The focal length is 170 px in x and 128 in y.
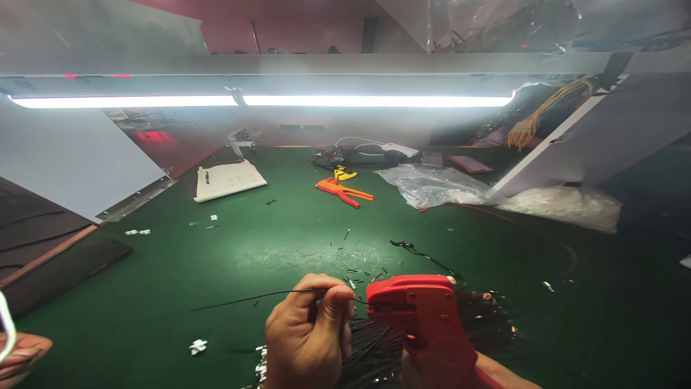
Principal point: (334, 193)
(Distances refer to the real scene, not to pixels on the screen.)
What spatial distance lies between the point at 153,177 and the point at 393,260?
722 mm

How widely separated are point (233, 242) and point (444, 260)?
1.375 ft

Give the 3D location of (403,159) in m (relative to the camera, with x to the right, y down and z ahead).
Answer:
(0.262, -0.169, 0.645)

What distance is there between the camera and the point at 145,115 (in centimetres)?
417.8

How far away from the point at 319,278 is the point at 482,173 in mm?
776

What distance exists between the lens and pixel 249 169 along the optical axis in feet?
2.03

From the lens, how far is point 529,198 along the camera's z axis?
409mm

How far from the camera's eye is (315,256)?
327 mm

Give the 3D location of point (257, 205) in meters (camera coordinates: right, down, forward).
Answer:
(-0.204, 0.043, 0.460)

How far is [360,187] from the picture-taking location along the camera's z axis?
20.37 inches

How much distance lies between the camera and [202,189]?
0.51m

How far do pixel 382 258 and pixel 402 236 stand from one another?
8.1 cm

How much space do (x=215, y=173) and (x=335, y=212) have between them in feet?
1.61

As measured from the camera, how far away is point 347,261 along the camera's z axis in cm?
31.8

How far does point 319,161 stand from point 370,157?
20.6 centimetres

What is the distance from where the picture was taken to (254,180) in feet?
1.78

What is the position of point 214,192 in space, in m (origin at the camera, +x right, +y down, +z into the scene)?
(-0.339, -0.001, 0.484)

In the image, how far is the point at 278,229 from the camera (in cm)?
38.8
